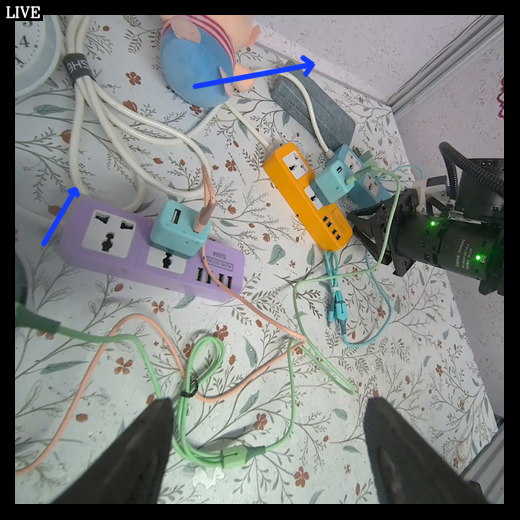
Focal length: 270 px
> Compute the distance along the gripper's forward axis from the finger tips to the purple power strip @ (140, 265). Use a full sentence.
Depth-wise, along the approach, the purple power strip @ (140, 265) lies in front of the fingers by 14.2 centimeters.
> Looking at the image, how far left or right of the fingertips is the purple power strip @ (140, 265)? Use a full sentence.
Compared with the fingertips, the purple power strip @ (140, 265) sits off to the side by 11.4 centimeters left.
